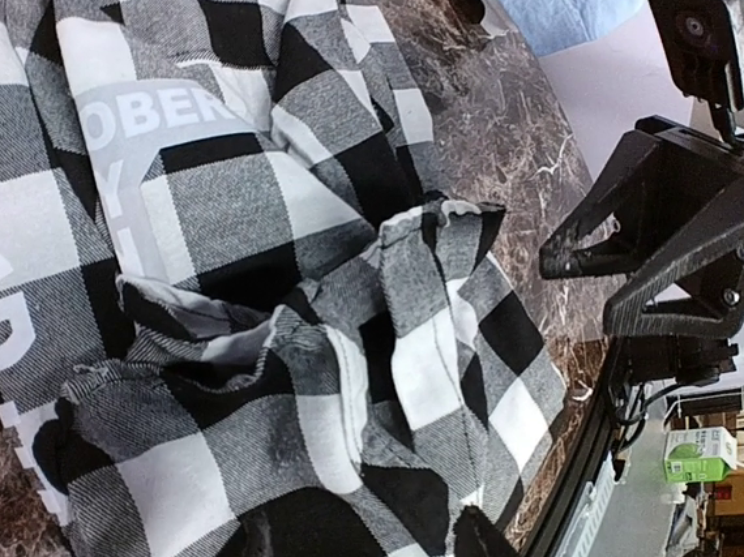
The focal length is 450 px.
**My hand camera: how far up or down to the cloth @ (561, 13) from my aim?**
Move 19.1 centimetres up.

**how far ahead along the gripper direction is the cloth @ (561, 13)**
Roughly 34.7 centimetres ahead of the tips.

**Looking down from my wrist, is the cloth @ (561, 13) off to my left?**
no

